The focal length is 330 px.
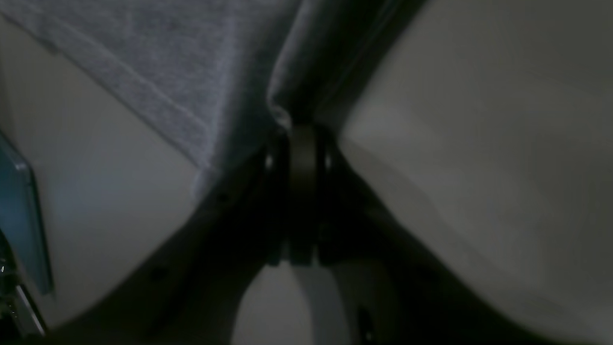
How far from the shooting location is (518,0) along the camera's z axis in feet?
0.228

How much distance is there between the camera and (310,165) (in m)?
0.093

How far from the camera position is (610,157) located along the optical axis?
0.230 feet

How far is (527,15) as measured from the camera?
0.070m

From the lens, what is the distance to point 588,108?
0.069 metres

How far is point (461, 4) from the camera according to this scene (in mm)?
75

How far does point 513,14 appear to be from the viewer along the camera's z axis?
71mm
